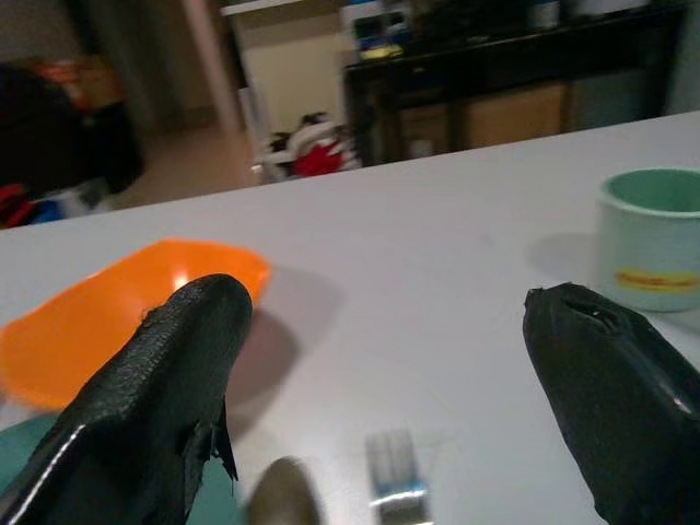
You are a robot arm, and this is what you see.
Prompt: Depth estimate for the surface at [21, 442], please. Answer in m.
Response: 0.261 metres or so.

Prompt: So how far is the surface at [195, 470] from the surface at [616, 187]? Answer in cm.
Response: About 35.3 centimetres.

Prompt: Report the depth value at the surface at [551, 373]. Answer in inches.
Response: Close to 3.5 inches.

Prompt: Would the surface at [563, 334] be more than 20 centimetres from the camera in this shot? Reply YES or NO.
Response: NO

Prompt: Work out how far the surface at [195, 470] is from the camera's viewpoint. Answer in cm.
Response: Somewhere near 7.3 centimetres.

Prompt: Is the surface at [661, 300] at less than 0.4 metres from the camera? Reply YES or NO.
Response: YES

